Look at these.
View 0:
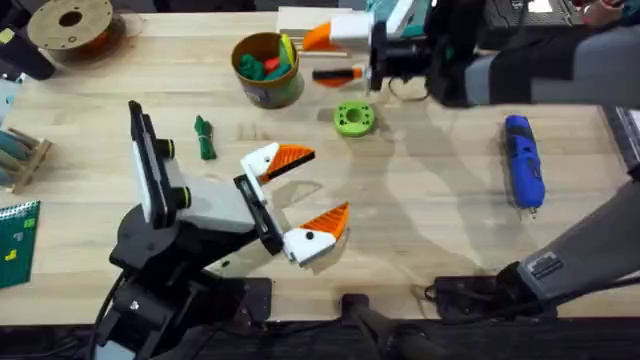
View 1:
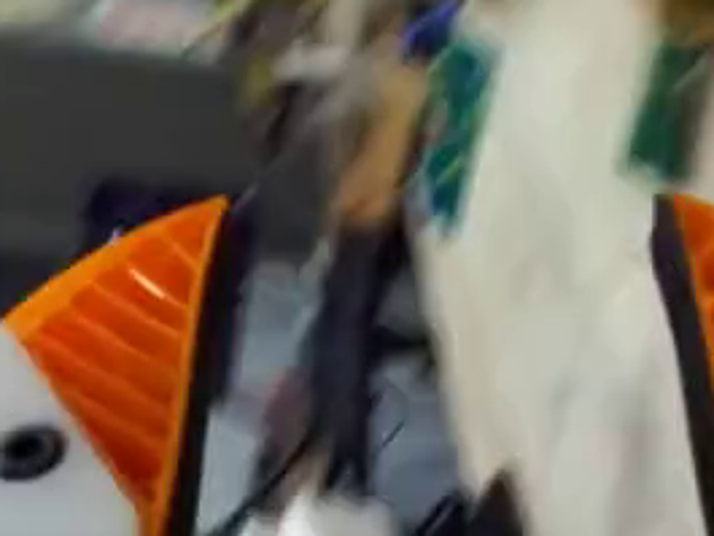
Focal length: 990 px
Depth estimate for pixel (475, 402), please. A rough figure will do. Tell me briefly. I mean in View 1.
Close to 0.7m.
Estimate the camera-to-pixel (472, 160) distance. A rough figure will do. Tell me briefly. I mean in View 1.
Roughly 0.8m from the viewpoint.
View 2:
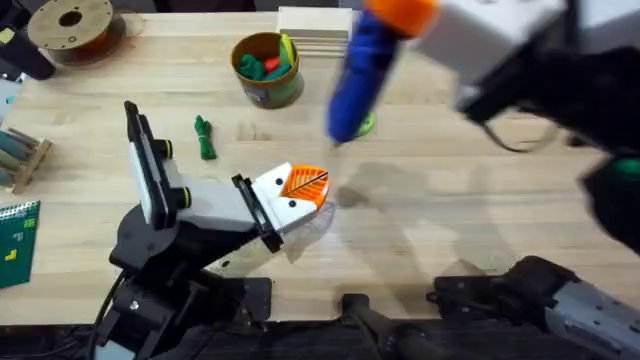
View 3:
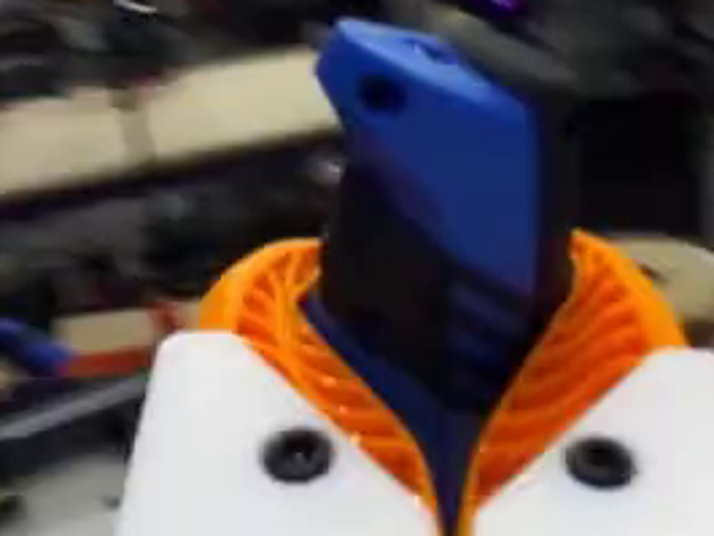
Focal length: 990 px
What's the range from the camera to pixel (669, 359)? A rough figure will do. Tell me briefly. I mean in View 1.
It's roughly 0.5m from the lens.
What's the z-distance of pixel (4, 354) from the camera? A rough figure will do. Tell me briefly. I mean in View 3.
1.4m.
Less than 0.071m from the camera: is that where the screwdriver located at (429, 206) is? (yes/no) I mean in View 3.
no
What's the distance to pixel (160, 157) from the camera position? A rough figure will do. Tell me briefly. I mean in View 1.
Pixel (160, 157) sits about 4.1m away.
